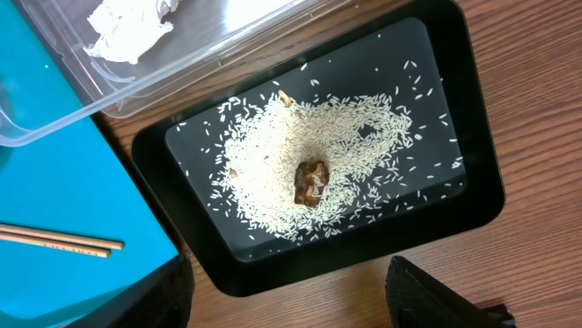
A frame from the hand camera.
In the wrist camera view, aligning the jaws with the black tray located at (x=243, y=274) takes a move of 5.0 cm left and 17.0 cm down.
The remaining forward travel before the fingers are even with the black tray located at (x=243, y=274) is 16.6 cm.
